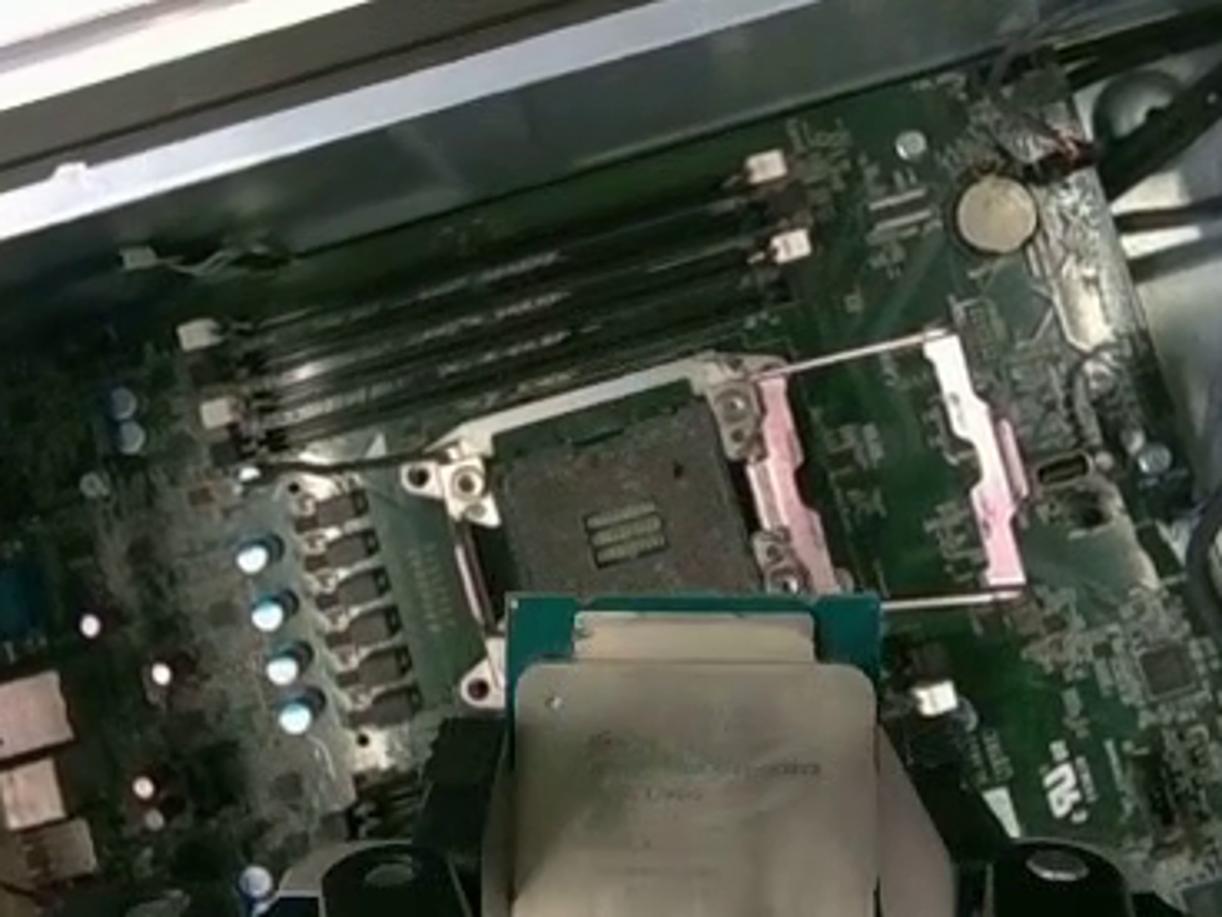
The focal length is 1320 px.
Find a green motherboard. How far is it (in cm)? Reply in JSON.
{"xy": [273, 483], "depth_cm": 33.8}
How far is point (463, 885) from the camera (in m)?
0.120
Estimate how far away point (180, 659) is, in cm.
33.5
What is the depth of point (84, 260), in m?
0.290
